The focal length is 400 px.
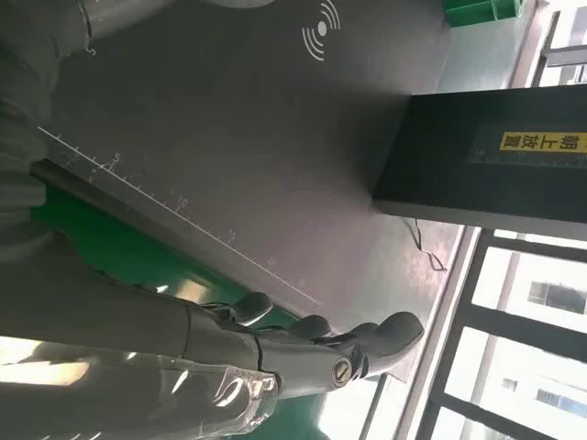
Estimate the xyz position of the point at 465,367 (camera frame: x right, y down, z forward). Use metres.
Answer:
(0.886, 0.757, 1.965)

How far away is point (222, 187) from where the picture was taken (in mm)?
263

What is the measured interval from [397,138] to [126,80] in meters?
0.281

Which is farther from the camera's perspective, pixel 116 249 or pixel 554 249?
pixel 554 249

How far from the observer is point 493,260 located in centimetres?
210.1

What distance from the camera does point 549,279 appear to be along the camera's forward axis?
1.944 meters

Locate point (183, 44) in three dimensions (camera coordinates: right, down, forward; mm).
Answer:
(-62, -100, 228)

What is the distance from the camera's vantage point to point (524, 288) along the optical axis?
1.983 m

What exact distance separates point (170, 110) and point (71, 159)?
0.192ft

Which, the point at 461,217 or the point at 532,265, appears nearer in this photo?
the point at 461,217

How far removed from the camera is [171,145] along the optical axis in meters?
0.232

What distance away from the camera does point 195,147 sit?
0.800 ft

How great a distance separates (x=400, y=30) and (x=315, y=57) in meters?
0.141

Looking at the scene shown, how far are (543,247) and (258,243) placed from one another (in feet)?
7.192

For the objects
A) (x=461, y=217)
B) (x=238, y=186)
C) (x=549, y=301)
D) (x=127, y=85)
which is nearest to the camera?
(x=127, y=85)

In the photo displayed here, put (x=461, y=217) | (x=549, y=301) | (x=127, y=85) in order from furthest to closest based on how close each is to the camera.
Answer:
(x=549, y=301), (x=461, y=217), (x=127, y=85)

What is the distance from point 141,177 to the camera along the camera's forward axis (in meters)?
0.223

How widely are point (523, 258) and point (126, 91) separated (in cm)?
227.0

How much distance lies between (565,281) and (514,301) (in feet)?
0.865

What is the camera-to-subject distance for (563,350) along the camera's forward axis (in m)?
1.801

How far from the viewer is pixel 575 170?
29.3 centimetres

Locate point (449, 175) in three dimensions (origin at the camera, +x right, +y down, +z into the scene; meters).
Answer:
(0.144, -0.041, 0.355)
